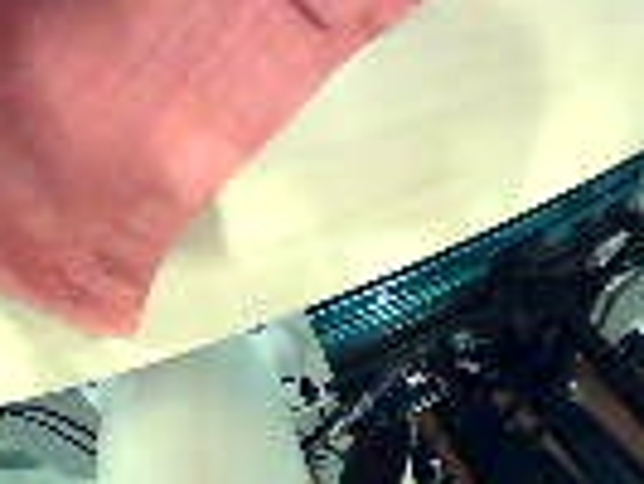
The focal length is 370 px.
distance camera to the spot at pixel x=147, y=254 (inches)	3.8
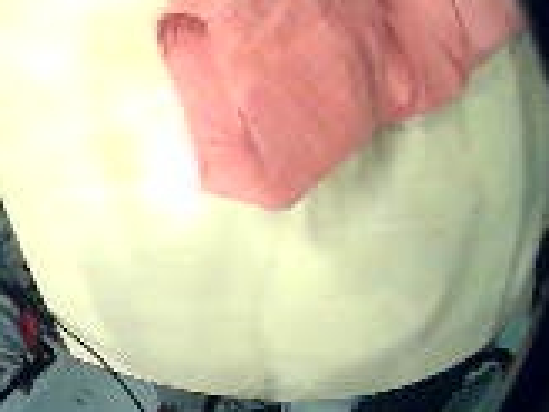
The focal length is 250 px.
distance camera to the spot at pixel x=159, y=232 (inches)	8.5
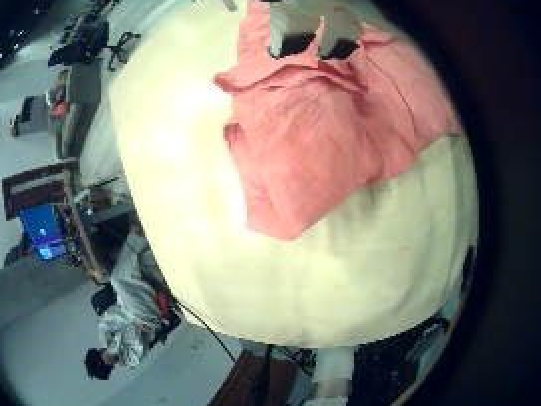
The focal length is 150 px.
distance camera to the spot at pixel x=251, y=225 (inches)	5.3
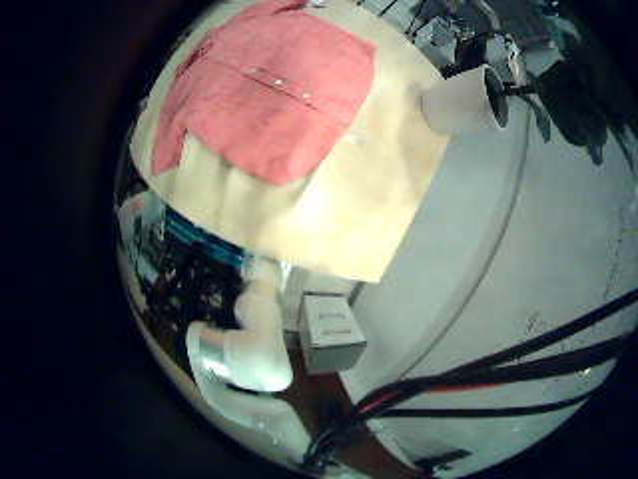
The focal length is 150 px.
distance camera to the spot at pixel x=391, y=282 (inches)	40.3
